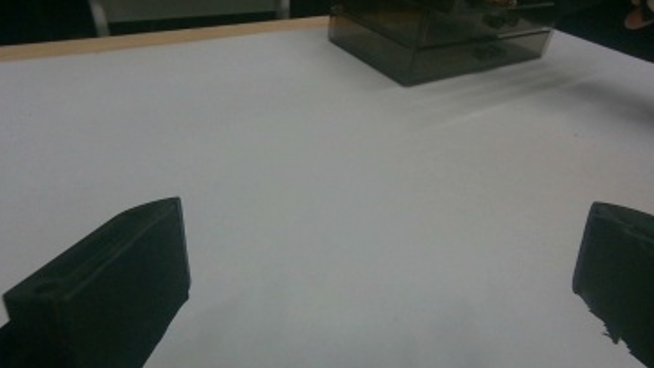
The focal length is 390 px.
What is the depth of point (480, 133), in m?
0.318
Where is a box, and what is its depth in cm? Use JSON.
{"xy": [441, 37], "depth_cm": 35.7}
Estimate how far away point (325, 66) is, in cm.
39.0
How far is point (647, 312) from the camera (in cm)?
6.8
